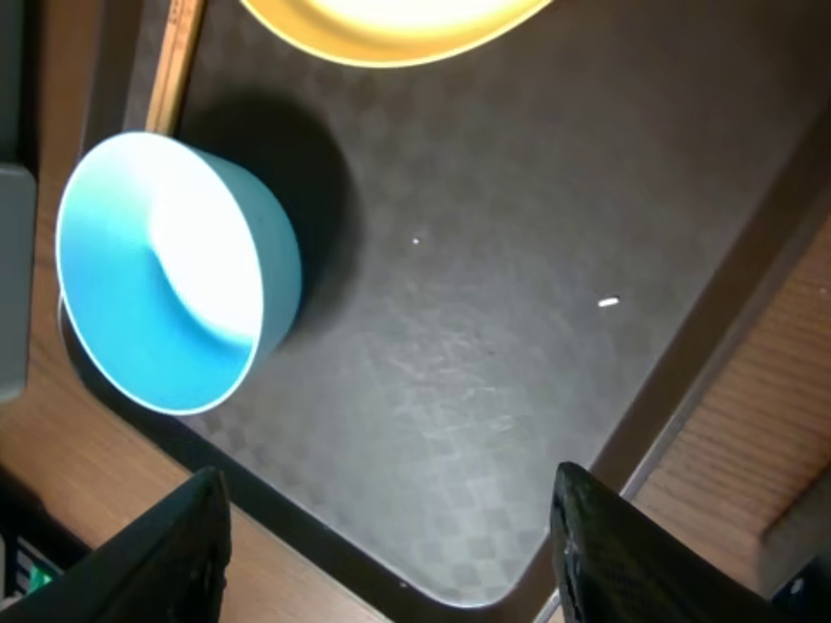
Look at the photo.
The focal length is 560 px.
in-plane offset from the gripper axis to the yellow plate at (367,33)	Left by 5 mm and up by 78 mm
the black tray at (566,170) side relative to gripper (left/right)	Right
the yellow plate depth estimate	214 mm
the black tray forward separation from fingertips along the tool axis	131 mm
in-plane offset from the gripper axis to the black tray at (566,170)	Right by 66 mm and up by 33 mm
